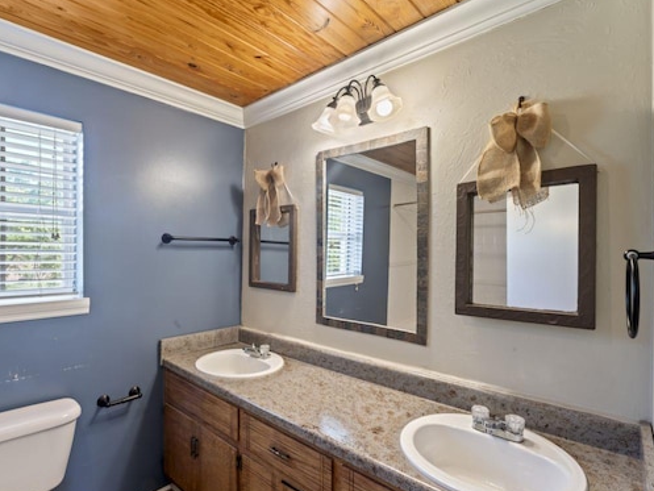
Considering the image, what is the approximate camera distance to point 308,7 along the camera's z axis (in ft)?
4.61

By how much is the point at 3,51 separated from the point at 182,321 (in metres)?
1.57

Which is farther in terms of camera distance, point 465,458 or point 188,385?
point 188,385

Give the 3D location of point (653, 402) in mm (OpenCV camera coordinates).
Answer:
(926, 449, 1130)

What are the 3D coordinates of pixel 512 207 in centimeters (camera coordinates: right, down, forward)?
(66, -14, 137)

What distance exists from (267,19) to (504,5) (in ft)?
2.97

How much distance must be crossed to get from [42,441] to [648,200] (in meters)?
2.36

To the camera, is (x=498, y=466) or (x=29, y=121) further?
(x=29, y=121)

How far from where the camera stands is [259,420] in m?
1.43

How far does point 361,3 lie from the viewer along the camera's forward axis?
140 cm

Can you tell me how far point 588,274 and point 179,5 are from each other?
1.77 meters

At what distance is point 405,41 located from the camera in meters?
1.61

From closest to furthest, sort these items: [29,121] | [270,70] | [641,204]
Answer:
[641,204], [29,121], [270,70]

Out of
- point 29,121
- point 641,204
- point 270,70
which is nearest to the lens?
point 641,204

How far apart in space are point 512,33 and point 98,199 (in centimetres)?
198

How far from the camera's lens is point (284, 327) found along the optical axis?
7.01 ft

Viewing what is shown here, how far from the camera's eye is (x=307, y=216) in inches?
80.7

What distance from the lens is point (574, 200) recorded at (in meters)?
1.27

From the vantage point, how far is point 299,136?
209 cm

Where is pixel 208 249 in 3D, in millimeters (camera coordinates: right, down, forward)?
(-774, 25, 2239)

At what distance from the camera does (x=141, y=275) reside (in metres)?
1.91

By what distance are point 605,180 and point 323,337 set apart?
136 cm

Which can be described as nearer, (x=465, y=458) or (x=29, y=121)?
(x=465, y=458)
